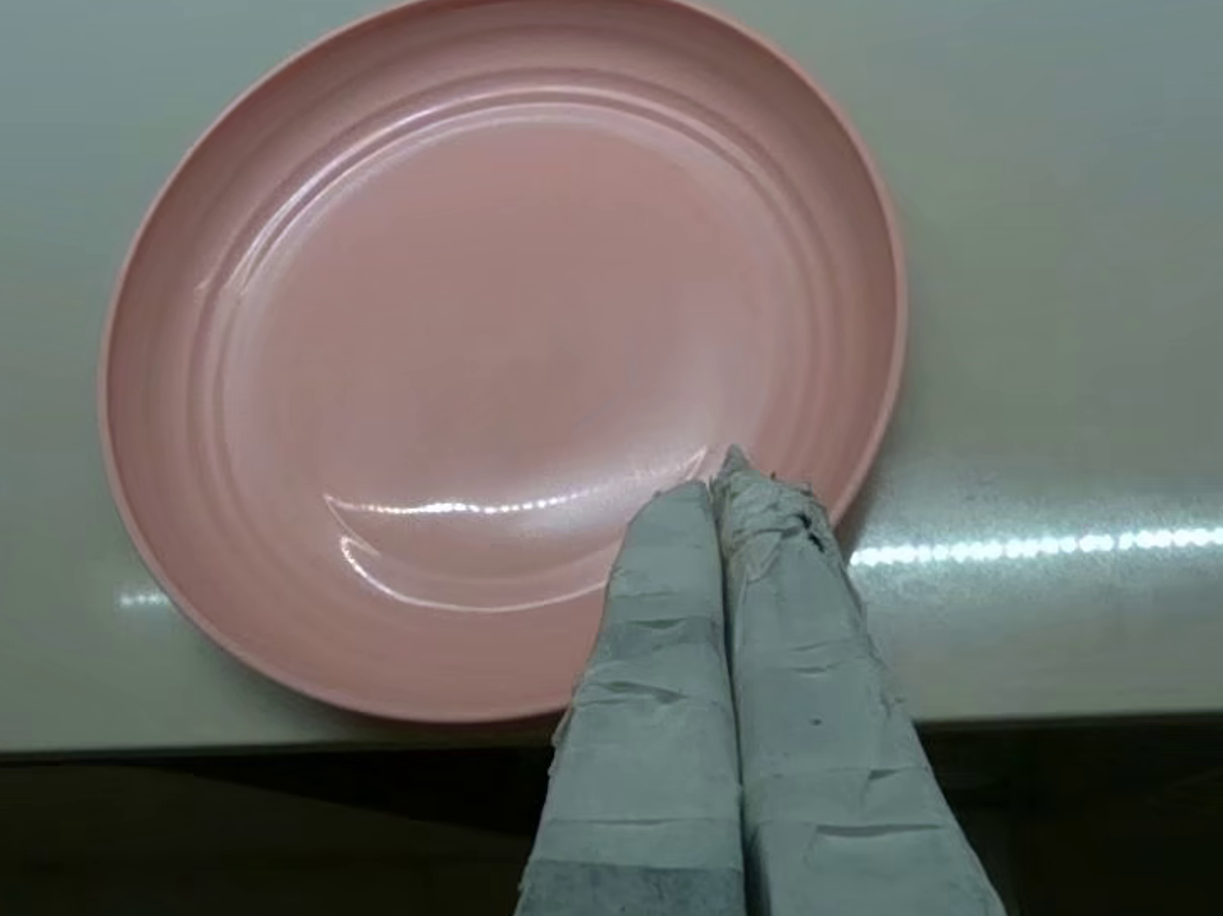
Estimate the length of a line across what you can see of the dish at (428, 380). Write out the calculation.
True size: about 19.5 cm
Edge pixels: (148, 565), (839, 111)
Apparent size = sqrt((839 - 148)^2 + (565 - 111)^2) = 827 px
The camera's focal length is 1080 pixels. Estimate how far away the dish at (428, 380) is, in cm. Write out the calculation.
Depth = focal length * true size / apparent size = 1080 * 19.5 / 827 = 25.5 cm
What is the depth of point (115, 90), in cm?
32.2
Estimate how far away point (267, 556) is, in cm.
26.8
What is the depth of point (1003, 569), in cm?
24.5
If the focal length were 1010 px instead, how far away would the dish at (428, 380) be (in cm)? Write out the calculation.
Depth = focal length * true size / apparent size = 1010 * 19.5 / 827 = 23.8 cm
